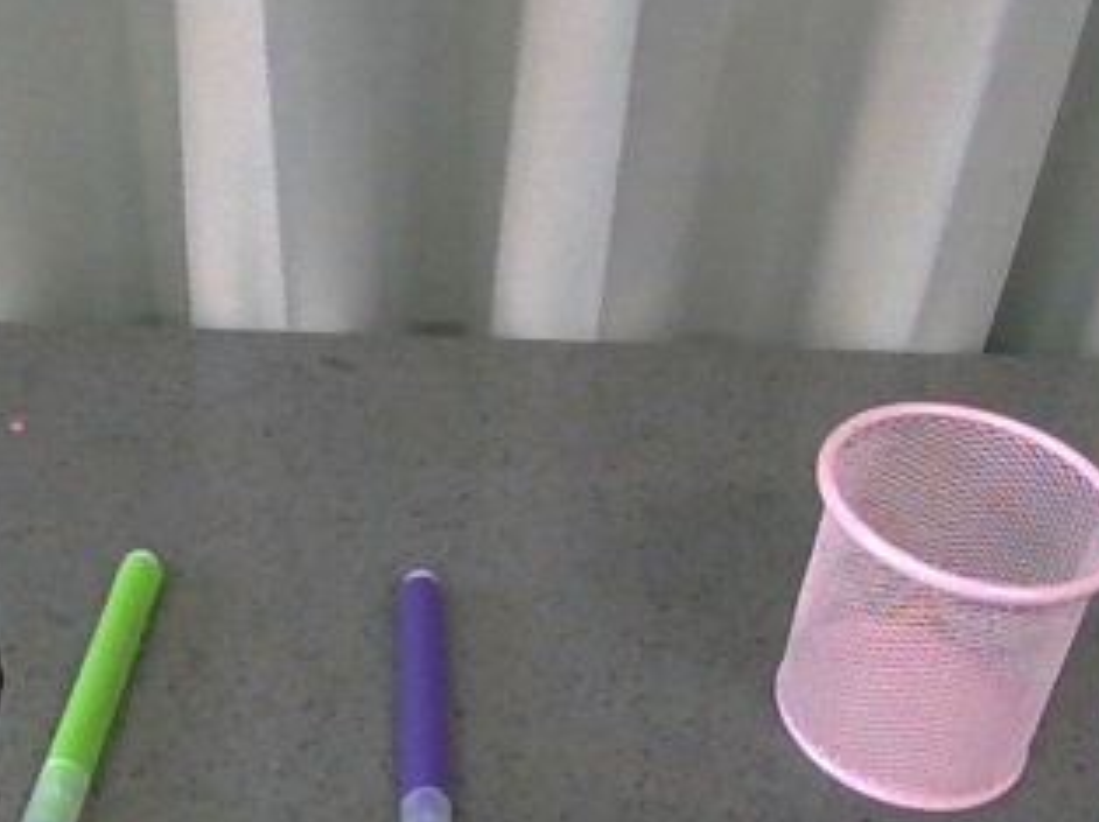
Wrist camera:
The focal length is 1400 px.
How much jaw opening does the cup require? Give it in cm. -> 7.3 cm
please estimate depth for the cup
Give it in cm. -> 46.3 cm
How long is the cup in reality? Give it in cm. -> 12.7 cm
